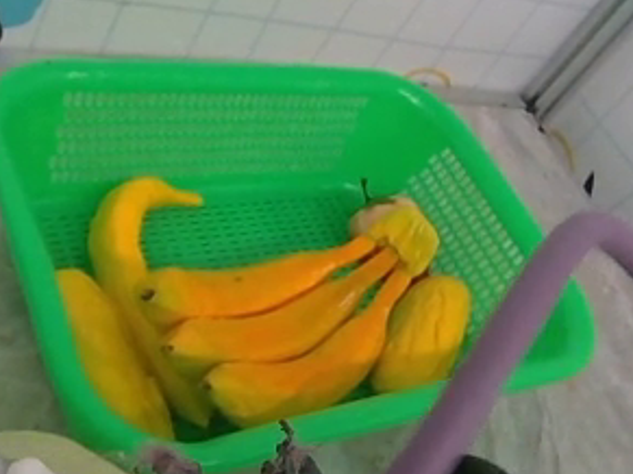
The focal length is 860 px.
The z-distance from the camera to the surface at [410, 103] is 658 millimeters.
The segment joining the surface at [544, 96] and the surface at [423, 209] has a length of 372 millimeters.
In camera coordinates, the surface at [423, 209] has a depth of 683 millimeters.
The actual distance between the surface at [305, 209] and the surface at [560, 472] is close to 262 millimeters.
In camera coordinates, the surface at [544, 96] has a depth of 984 millimeters.
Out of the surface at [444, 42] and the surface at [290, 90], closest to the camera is the surface at [290, 90].
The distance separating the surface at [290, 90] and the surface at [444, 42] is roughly 328 millimeters.
